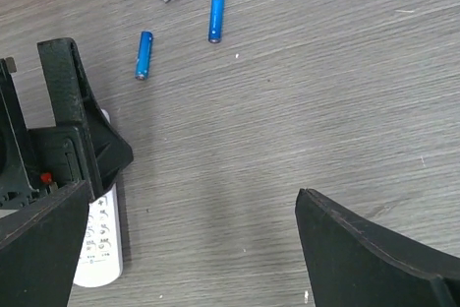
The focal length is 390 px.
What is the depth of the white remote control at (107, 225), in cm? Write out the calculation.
True size ≈ 7.6 cm
Opposite edges: (95, 286), (115, 191)
Apparent size = sqrt((115 - 95)^2 + (286 - 191)^2) = 97 px
Depth = focal length * true size / apparent size = 390 * 7.6 / 97 = 30.6 cm
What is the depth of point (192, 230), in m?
0.304
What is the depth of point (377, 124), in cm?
27.9
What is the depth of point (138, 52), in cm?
33.8
